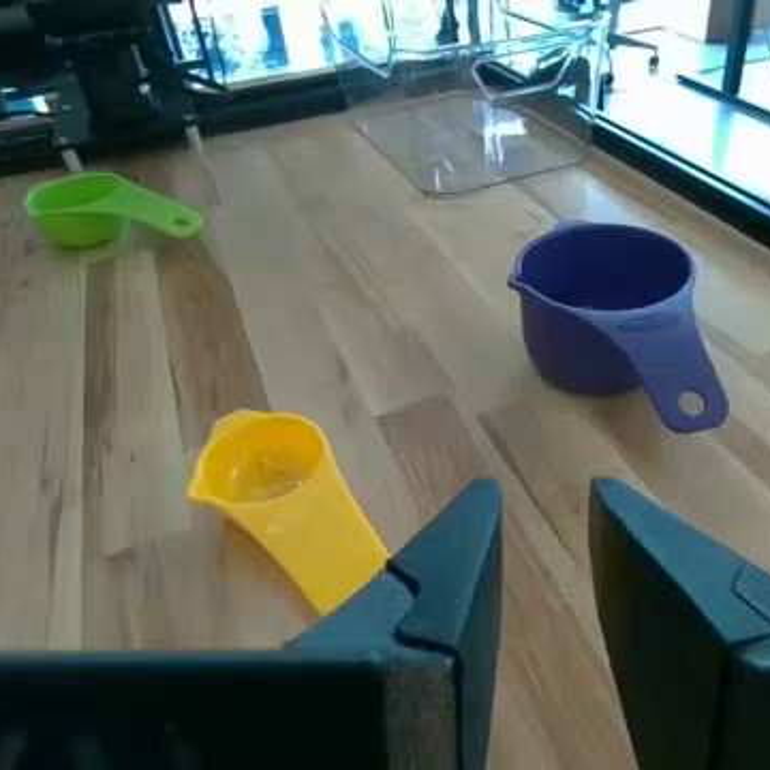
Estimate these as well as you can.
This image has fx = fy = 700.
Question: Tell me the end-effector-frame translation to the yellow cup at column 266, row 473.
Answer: left: 106 mm, then down: 85 mm, then forward: 171 mm

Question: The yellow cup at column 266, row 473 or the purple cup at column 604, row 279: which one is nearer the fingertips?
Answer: the yellow cup

